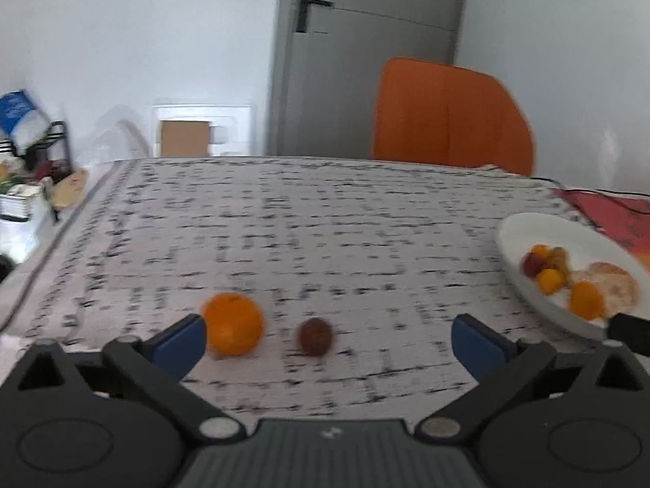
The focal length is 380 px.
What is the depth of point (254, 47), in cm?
151.9
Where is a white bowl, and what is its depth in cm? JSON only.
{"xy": [519, 233], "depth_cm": 37.4}
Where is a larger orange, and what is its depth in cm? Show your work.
Pixel: (234, 320)
Opposite edges: (227, 292), (240, 355)
Size in the image = √((240 - 227)² + (355 - 292)²) = 64 px
Physical size ≈ 4.1 cm
Depth = focal length · physical size / size in the image = 380 · 4.1 / 64 = 24.3 cm
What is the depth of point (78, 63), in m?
1.34
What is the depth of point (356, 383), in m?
0.23
